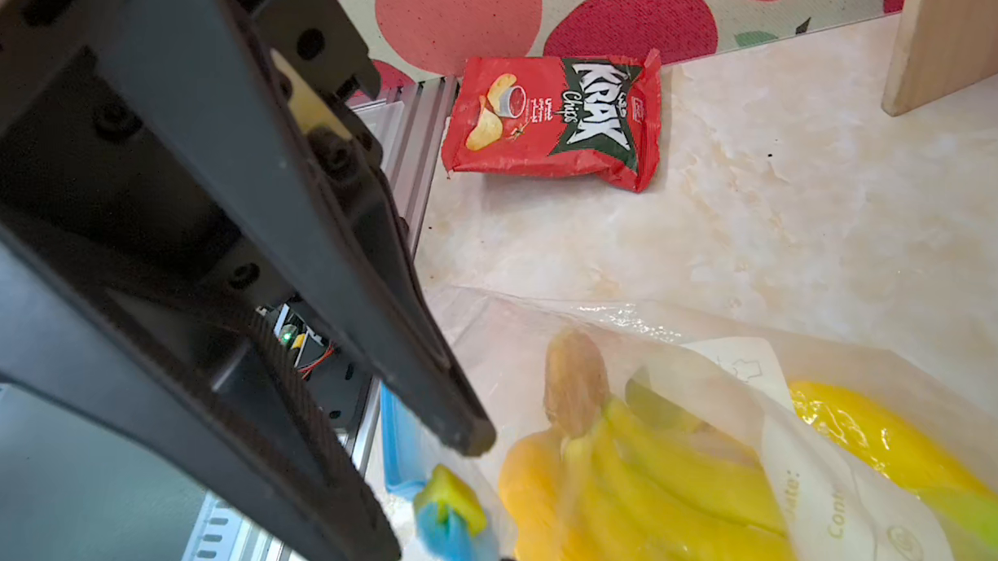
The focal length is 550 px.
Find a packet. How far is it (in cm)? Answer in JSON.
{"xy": [551, 118], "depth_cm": 49.0}
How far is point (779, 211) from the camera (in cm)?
40.1
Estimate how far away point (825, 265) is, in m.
0.364
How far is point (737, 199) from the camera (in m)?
0.419
